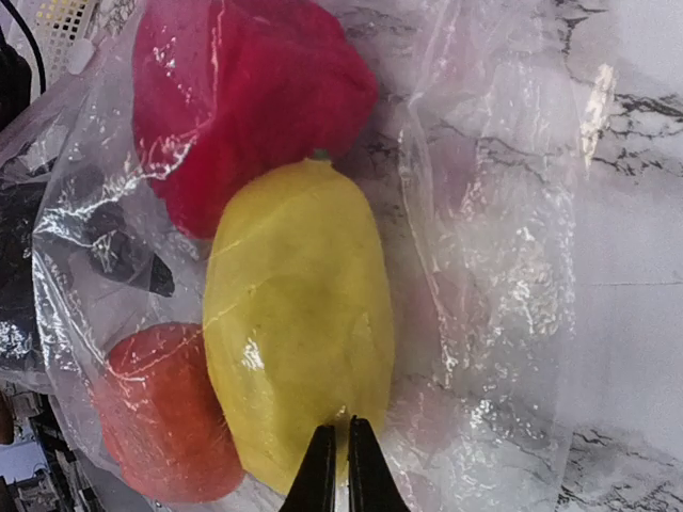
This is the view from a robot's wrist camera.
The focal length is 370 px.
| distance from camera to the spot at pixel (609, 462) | 78 millimeters |
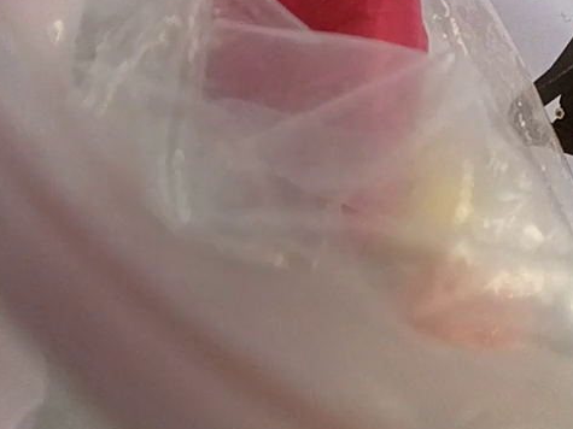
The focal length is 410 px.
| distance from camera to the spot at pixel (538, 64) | 484 millimeters |
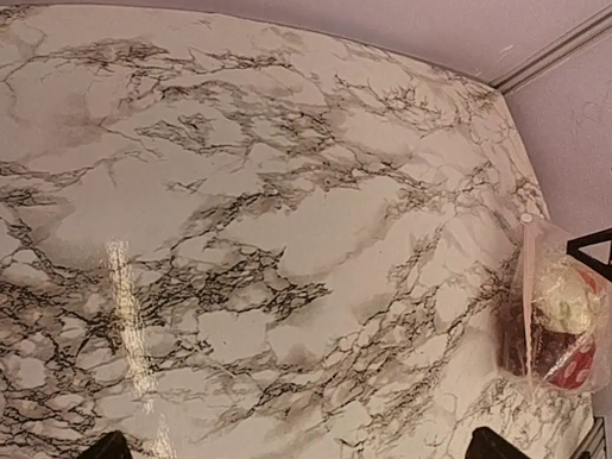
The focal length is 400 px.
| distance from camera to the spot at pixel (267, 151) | 372 millimeters |
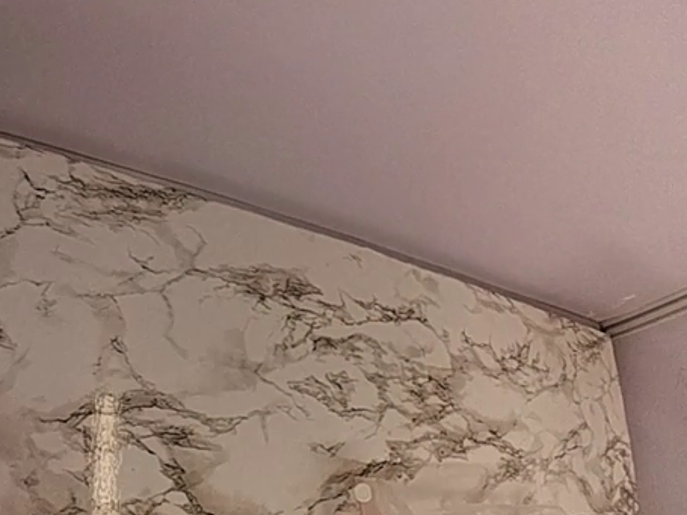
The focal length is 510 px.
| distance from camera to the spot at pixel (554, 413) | 650 millimeters |
